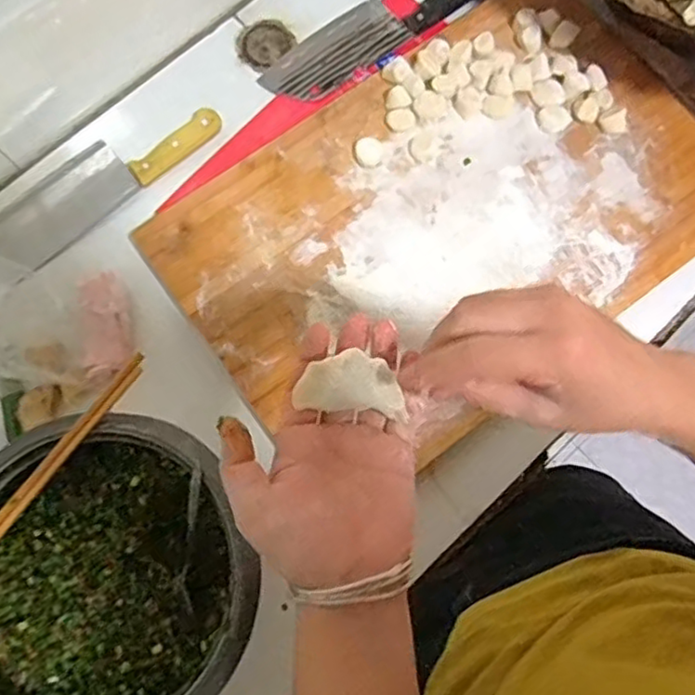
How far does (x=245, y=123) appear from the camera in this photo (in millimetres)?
736

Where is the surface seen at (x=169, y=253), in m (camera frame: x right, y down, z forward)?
(-0.182, -0.097, 0.665)

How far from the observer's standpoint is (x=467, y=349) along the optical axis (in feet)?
0.960

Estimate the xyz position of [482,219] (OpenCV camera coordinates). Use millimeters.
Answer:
(143, -135, 681)

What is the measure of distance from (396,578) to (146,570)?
342 mm

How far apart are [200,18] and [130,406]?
45.5 centimetres

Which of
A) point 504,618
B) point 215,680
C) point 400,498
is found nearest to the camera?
point 400,498

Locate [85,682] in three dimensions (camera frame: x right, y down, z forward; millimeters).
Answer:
(-217, 278, 545)

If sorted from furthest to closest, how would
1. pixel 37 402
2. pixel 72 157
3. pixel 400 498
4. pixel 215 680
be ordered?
pixel 72 157 → pixel 37 402 → pixel 215 680 → pixel 400 498

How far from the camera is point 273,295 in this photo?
660 millimetres

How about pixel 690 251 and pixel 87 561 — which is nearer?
pixel 87 561

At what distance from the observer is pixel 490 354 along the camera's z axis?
0.290 metres

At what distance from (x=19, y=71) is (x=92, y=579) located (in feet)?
1.709

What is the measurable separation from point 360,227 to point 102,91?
1.124 feet

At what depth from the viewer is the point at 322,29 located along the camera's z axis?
2.505 ft

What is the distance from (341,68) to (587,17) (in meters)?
0.285

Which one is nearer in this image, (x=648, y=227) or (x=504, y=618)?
(x=504, y=618)

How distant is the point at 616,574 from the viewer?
44.3cm

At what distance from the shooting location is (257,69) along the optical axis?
0.750 m

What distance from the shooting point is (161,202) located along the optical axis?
2.345ft

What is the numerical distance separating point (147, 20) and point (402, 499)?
64.9 cm

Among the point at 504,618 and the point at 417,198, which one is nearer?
the point at 504,618

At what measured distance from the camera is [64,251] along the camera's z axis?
0.677 meters
